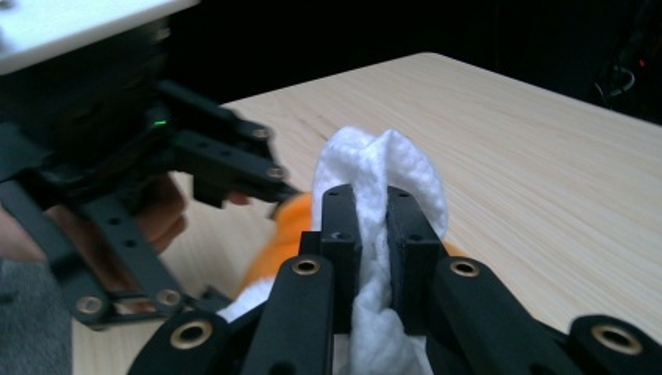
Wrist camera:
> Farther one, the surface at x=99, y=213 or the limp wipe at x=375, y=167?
the surface at x=99, y=213
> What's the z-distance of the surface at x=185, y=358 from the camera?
4.9 cm
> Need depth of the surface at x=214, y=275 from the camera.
24.9 cm
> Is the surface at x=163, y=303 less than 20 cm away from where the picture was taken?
yes
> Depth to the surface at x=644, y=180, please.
31.8 cm
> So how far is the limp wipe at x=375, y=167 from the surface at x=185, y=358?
6.2 cm
